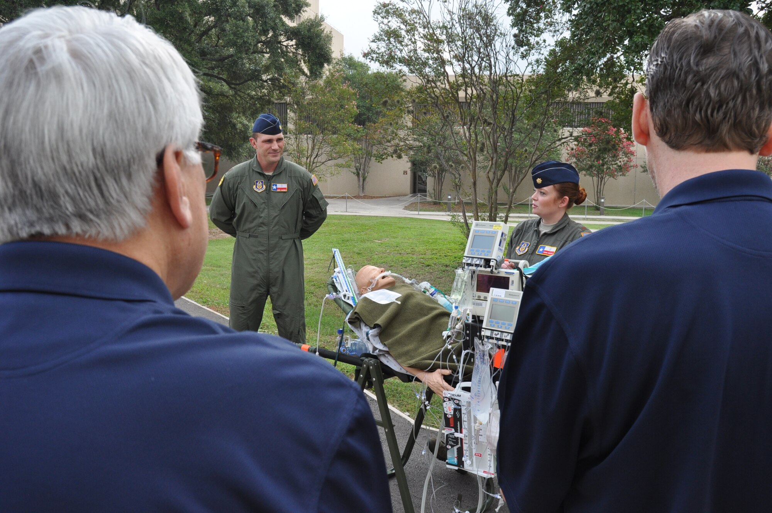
**Question:** Can you measure the blue flight cap at <553, 174> to the sunglasses at <205, 158>, in cm?
**Answer:** 294 centimetres

**Question:** Depth reading at the sunglasses at <205, 158>, in cm?
**Answer:** 167 centimetres

**Question:** Which is farther from the spot the photo was taken from, the blue flight cap at <553, 174> or the olive green blanket at <410, 327>?
**Answer:** the blue flight cap

**Question:** Tell which is farther away: the iv bag at <481, 382> or the medical mannequin at <388, 282>.
**Answer:** the medical mannequin

